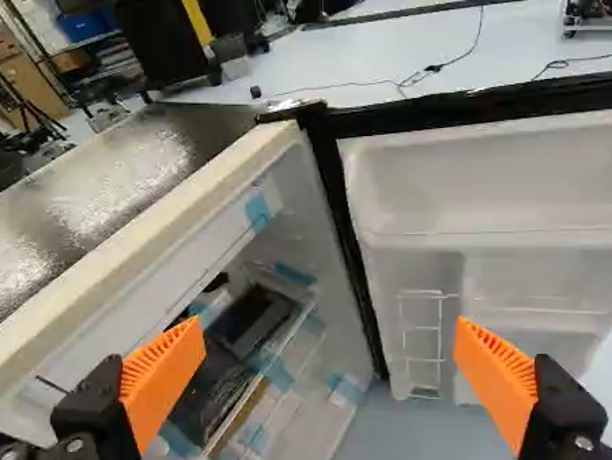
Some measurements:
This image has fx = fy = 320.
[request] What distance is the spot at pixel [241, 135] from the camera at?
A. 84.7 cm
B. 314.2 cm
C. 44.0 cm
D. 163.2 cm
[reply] C
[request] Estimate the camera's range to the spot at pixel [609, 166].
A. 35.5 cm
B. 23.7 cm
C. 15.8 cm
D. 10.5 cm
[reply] A
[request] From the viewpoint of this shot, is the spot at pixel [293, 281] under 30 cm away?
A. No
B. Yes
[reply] A
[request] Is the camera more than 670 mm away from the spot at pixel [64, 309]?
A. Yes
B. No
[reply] B
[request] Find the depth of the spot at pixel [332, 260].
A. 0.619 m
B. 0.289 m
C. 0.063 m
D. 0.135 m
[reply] A
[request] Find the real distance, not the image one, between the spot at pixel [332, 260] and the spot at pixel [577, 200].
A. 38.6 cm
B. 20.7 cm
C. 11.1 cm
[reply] A
